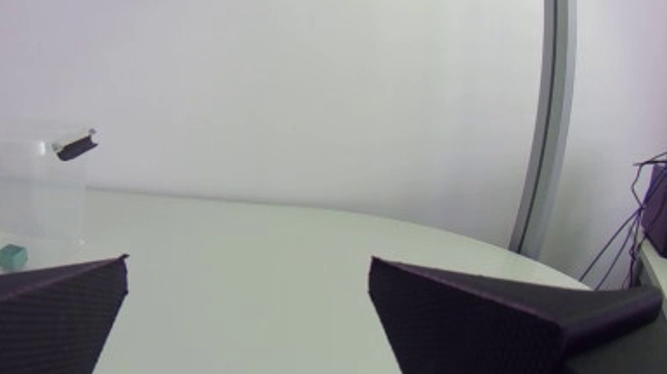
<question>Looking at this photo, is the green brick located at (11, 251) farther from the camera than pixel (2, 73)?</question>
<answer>No</answer>
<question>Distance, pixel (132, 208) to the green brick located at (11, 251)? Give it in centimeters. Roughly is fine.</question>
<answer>Around 31 centimeters</answer>
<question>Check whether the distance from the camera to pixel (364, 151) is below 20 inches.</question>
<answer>No</answer>
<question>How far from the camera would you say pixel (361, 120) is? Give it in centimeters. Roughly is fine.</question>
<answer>Around 82 centimeters</answer>
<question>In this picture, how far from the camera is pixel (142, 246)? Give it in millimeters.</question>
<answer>Around 525 millimeters</answer>
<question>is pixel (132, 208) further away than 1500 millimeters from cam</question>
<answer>No</answer>
